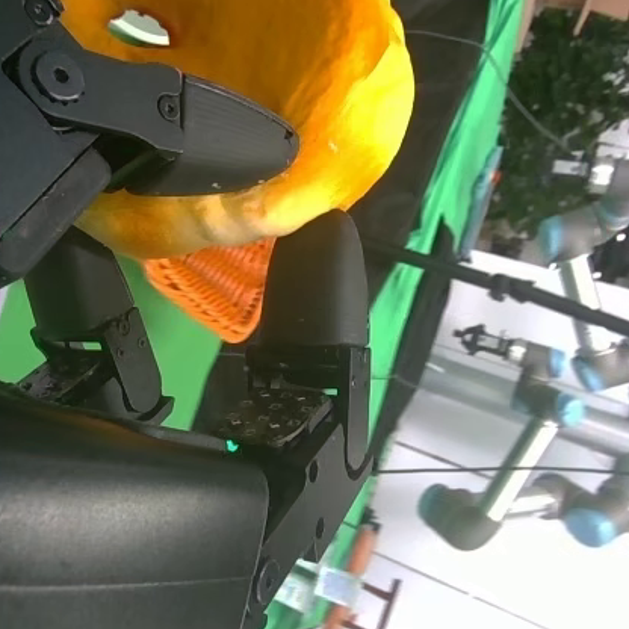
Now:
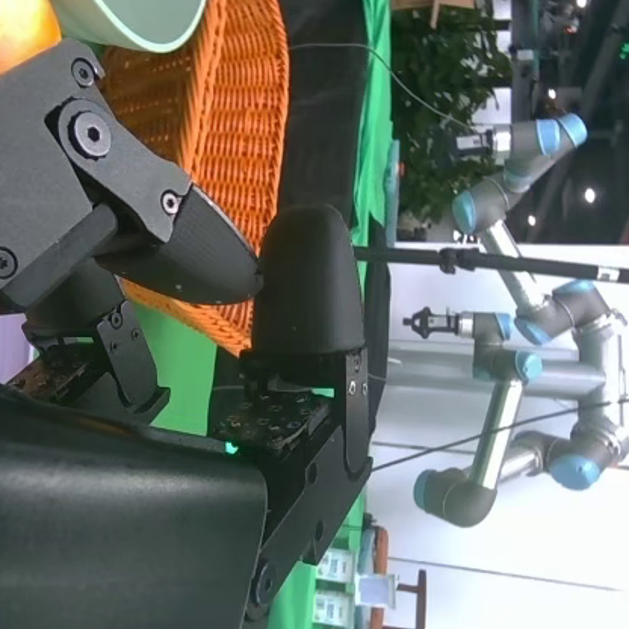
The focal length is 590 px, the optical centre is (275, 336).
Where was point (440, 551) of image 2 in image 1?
[432, 564]
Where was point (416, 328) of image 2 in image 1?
[465, 343]
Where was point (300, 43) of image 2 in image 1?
[413, 28]
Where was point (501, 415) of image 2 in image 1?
[525, 452]
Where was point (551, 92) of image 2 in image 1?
out of view
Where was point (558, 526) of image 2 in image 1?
[559, 576]
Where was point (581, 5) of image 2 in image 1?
out of view
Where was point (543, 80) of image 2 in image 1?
out of view
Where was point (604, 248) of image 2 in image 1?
out of view
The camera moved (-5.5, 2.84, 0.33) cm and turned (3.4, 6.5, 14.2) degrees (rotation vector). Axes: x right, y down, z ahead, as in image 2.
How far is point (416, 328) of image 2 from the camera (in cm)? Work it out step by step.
Match in image 1: (465, 343)
Lens distortion: small
Corrected for the turn = (465, 343) rotated by (-3.4, -6.5, -14.2) degrees = (394, 340)
Parallax in x = 394 - 416 = -22 px
Pixels from centre = 394 - 275 = 119 px
Depth = (focal length * move right - pixels from centre * move ahead) / parallax = (590 * (-5.5) - 119 * 0.33) / (-22) = (-3245 - 39.27) / (-22) = -3284.27 / (-22) = 149.3 cm
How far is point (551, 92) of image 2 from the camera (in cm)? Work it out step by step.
Match in image 1: out of view, so can't triangulate
Depth by eye ≈ 499.3 cm
